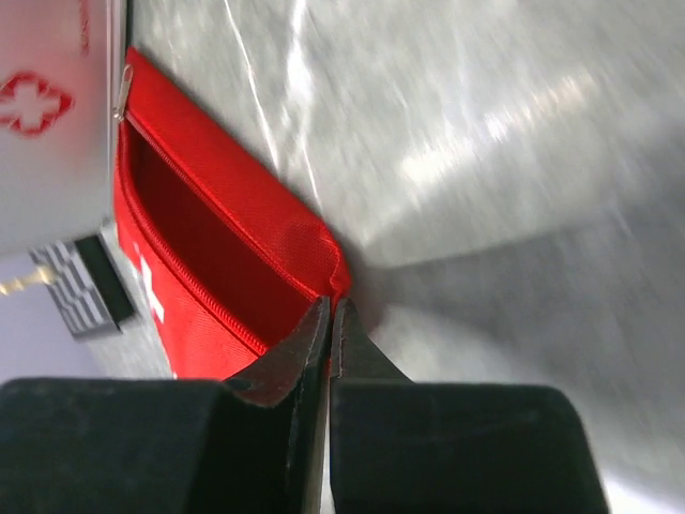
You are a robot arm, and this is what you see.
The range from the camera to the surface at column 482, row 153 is 10.9 cm.
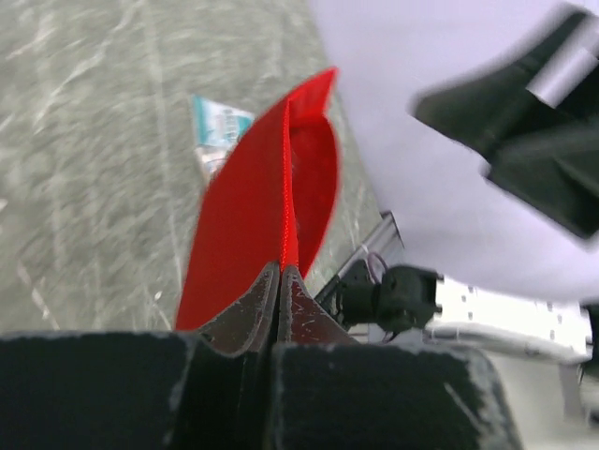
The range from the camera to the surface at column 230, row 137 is 44.9 cm.
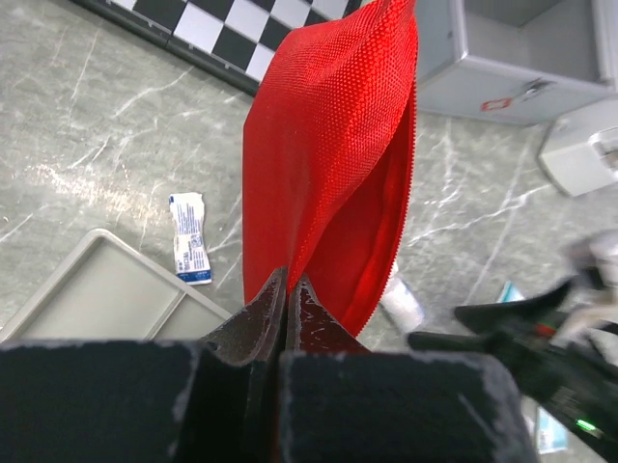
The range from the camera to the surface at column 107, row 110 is 33.1 cm.
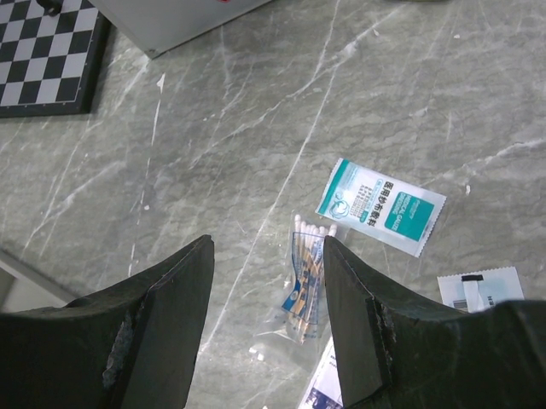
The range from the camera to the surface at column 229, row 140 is 37.0 cm.
